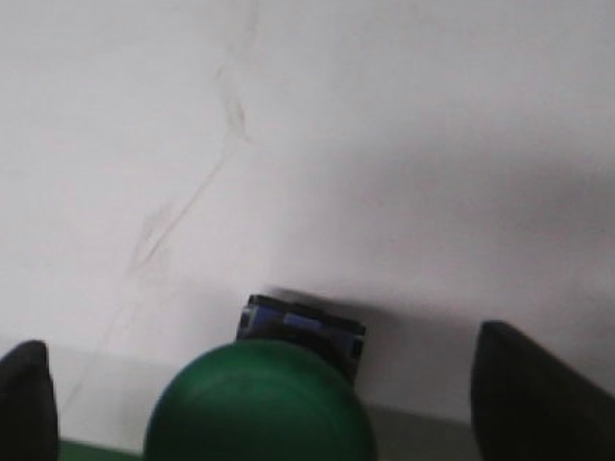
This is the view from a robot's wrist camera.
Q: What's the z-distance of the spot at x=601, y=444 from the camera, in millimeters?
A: 82 mm.
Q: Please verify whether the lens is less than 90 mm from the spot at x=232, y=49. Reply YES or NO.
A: NO.
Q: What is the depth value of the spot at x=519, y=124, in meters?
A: 0.194 m.
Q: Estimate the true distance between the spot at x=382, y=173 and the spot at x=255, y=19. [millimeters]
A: 56 mm.
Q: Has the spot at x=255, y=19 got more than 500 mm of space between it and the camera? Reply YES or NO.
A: NO.
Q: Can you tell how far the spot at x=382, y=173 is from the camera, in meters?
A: 0.195 m.
